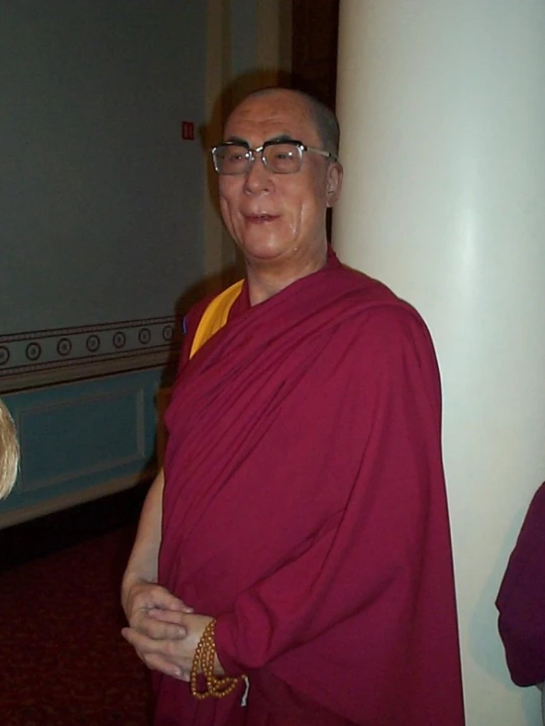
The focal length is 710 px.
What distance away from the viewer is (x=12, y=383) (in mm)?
3129

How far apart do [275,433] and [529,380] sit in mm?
453

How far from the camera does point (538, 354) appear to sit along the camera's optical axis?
1188mm

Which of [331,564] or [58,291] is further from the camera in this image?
[58,291]

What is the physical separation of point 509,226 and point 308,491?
0.53 m

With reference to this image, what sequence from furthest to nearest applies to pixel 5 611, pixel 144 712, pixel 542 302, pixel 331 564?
1. pixel 5 611
2. pixel 144 712
3. pixel 542 302
4. pixel 331 564

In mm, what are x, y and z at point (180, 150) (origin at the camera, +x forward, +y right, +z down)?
(3729, -480, -1116)

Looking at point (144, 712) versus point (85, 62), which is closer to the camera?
point (144, 712)

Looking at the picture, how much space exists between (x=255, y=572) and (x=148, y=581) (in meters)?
0.28

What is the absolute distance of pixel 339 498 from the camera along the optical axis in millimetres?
1026

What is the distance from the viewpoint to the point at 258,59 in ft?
12.2

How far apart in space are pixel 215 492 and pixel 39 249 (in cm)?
238

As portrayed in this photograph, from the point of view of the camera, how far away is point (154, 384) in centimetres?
378

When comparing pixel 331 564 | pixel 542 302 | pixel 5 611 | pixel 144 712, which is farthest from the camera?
pixel 5 611

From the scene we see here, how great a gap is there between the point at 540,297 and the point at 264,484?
547 mm

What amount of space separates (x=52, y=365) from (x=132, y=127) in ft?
4.03

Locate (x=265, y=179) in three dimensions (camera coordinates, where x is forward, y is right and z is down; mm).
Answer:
(1157, -12, -298)

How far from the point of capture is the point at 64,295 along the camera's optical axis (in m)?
3.30

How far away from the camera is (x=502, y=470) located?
1202 millimetres

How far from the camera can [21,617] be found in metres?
2.79

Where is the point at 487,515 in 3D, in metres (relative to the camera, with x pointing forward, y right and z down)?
(1.21, 0.37, 0.26)

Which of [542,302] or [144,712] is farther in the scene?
[144,712]

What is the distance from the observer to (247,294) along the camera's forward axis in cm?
131
